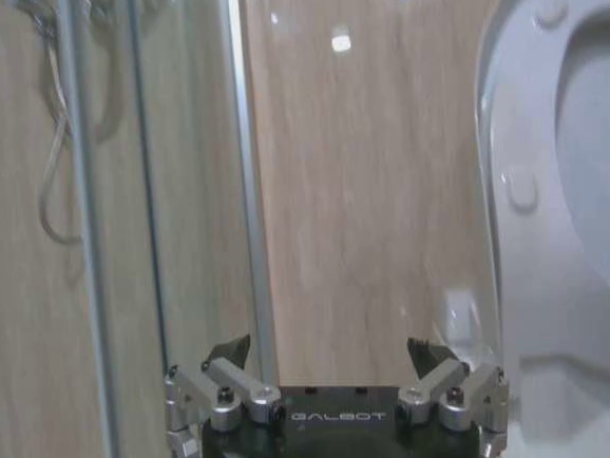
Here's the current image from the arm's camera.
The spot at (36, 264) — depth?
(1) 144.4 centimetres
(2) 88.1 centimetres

(2)

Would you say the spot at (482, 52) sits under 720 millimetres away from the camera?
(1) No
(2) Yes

(2)

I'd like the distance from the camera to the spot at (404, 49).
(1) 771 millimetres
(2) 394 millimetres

(1)

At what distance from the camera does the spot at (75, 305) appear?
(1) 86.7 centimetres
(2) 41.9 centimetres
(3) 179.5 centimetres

(1)

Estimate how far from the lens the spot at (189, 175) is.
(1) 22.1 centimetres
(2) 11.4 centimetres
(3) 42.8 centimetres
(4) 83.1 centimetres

(4)

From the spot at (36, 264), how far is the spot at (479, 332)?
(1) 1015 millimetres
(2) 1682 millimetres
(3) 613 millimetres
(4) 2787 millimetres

(1)

